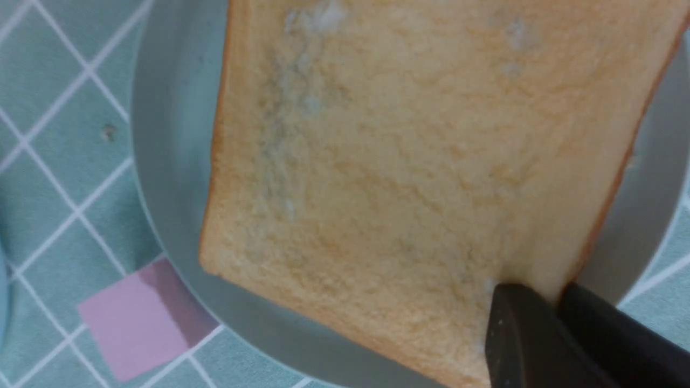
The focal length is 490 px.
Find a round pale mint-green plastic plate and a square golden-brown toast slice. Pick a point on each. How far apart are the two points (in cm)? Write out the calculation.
Round pale mint-green plastic plate: at (167, 162), depth ≈ 19.2 cm
Square golden-brown toast slice: at (388, 178), depth ≈ 12.2 cm
Offset across the image ≈ 8.1 cm
Depth offset = 19.2 − 12.2 = 7.0 cm
Total distance = √(offset across the image² + depth offset²) = √(8.1² + 7.0²) = 10.7 cm
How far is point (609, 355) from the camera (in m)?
0.089
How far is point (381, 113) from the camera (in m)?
0.119
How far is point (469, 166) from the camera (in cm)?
11.3
